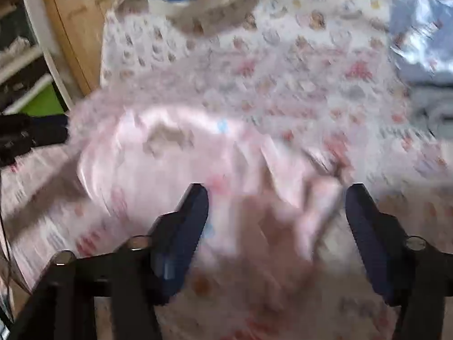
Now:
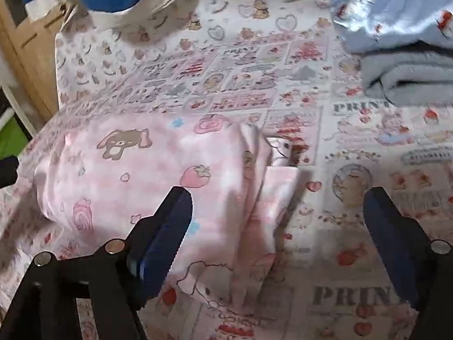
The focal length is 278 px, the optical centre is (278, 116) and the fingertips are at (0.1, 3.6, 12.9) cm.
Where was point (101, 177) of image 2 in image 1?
[141, 161]
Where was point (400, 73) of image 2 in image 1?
[446, 109]
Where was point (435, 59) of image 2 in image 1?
out of view
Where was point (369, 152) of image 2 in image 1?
[407, 179]
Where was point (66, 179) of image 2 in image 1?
[105, 157]
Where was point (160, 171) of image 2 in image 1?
[205, 164]
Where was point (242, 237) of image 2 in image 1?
[279, 242]
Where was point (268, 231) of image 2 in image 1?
[306, 239]
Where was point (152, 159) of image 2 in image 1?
[196, 151]
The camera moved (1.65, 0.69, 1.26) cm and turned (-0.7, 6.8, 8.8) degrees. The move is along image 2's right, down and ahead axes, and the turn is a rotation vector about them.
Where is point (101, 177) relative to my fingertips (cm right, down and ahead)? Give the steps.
Same point in image 1: (141, 161)
Lens distortion: too large to triangulate
Depth by eye ≈ 16.8 cm
Right of the camera ≈ -12.8 cm
Down from the camera ≈ 4.4 cm
From the fingertips = (right, down, depth) - fingertips = (-12.8, 4.4, 16.8) - (0.1, 3.6, 12.9) = (-12.9, 0.8, 3.9) cm
Between the fingers? no
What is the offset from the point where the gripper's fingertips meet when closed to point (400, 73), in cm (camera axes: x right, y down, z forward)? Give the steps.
Same point in image 1: (446, 109)
Lens distortion: large, but it mostly cancels out here
Corrected for the turn = (446, 109) rotated by (0.7, -6.8, -8.8) degrees = (401, 84)
Shift in y = 84 - 73 = 11 px
Pixels from centre = 84 - 116 = -32 px
Depth = (focal length * move down - pixels from centre * move ahead) / shift = (278 * 0.69 - (-32) * 1.26) / 11 = (191.82 - (-40.32)) / 11 = 232.14 / 11 = 21.1 cm
Right of the camera ≈ 10.0 cm
Down from the camera ≈ -3.5 cm
From the fingertips = (right, down, depth) - fingertips = (10.0, -3.5, 21.1) - (0.1, 3.6, 12.9) = (9.9, -7.1, 8.2) cm
Between the fingers? no
